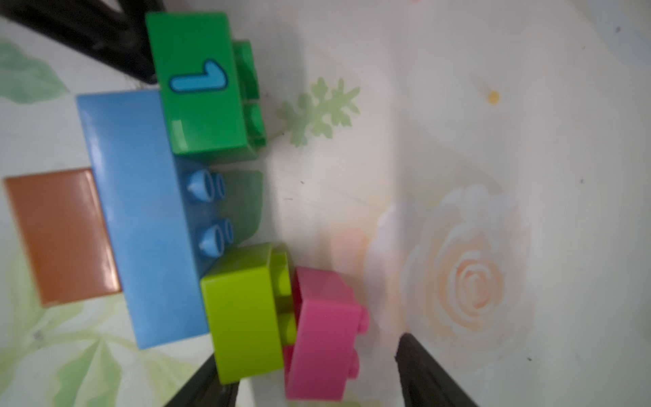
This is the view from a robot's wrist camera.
How far apart sideways are the gripper tips and the green brick near <215, 126>, and in what direction? Tell me briefly.
Answer:
Estimate: 3.0 centimeters left.
Would you say the pink brick near <322, 361> is less than 3 centimeters from the gripper's fingertips?
Answer:
Yes.
how far is the green brick near <215, 126> in front of gripper along the direction its pointing
Tell me briefly.
Answer:
0.5 centimeters in the pointing direction.
How far above or below the gripper's pointing line is the green brick near <215, 126> in the wrist camera image? Answer in a sentence.
Answer:
Jog 7.9 centimeters up.
